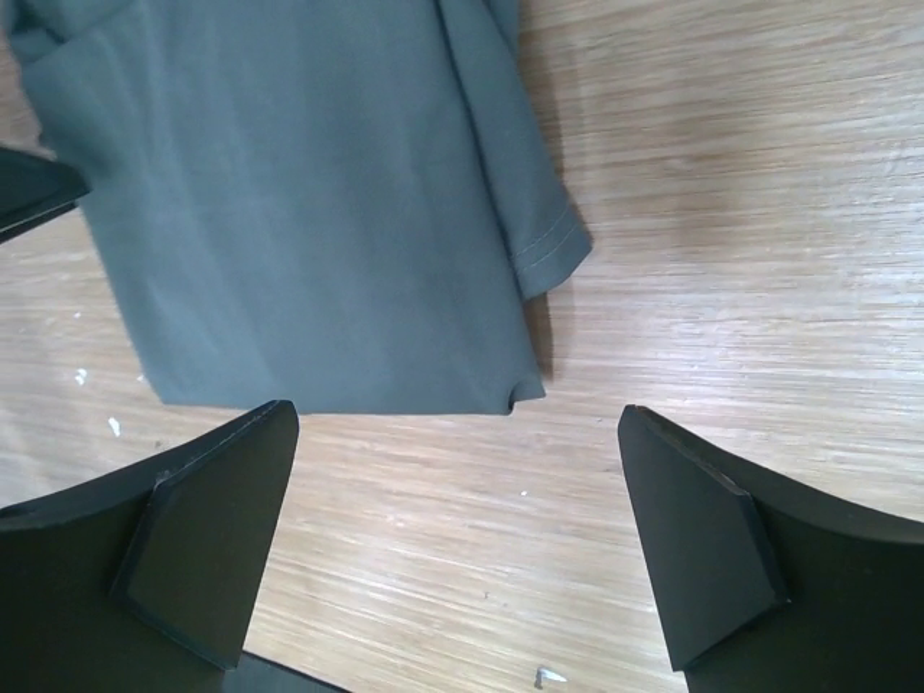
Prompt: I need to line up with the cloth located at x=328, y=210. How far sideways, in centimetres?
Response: left by 4.8

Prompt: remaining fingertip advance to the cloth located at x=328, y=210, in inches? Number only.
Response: 3.6

